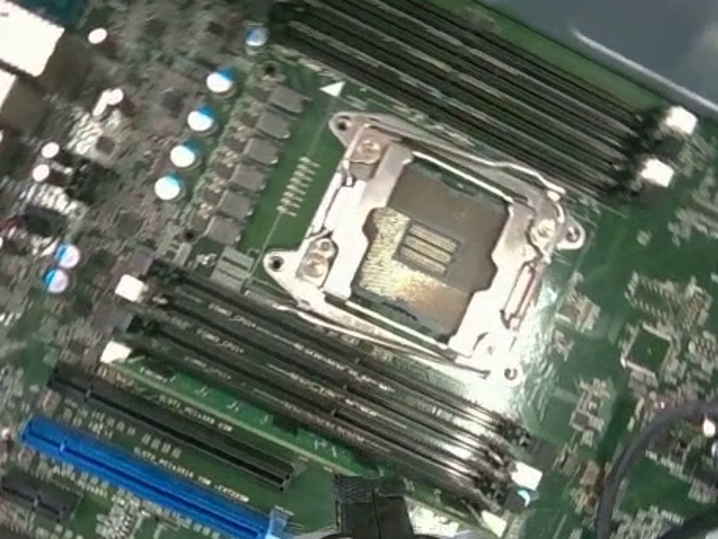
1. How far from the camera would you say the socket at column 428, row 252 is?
23 cm
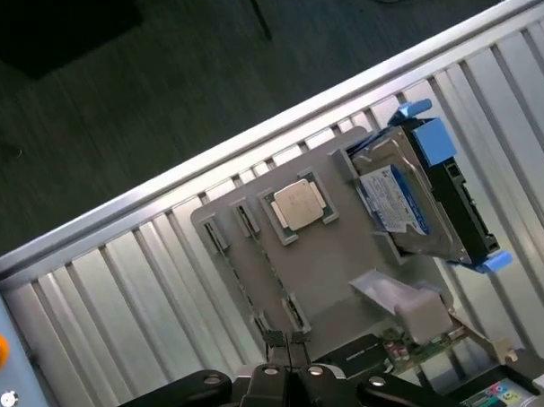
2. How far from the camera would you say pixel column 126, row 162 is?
120 cm
